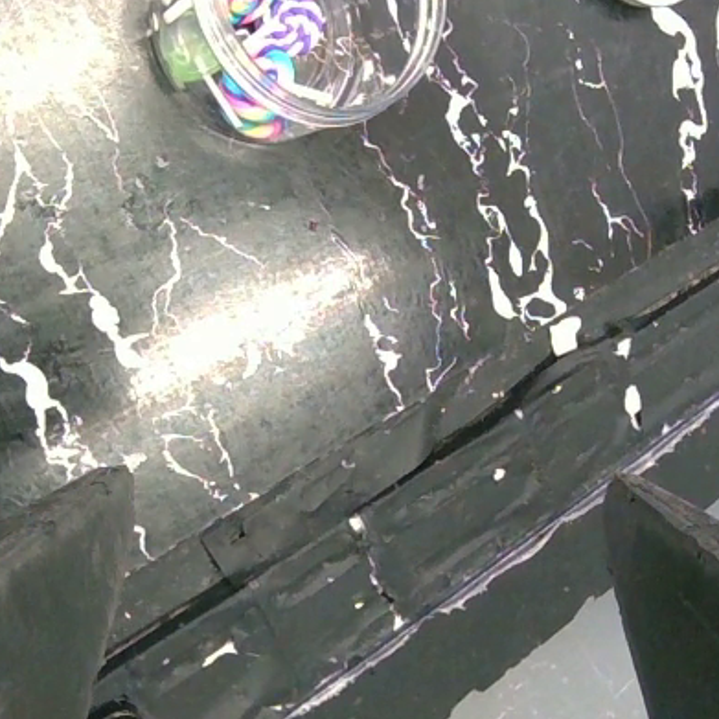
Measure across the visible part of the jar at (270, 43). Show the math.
True size ≈ 10.5 cm
Edge pixels: (153, 43), (438, 43)
Size in the image = 438 − 153 = 285 px
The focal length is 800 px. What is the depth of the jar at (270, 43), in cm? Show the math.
Depth = focal length × true size / size in the image = 800 × 10.5 / 285 = 29.5 cm
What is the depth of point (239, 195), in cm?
29.9
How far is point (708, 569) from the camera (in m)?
0.10
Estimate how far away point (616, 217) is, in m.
0.39
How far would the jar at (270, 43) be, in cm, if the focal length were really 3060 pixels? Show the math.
Depth = focal length × true size / size in the image = 3060 × 10.5 / 285 = 112.7 cm
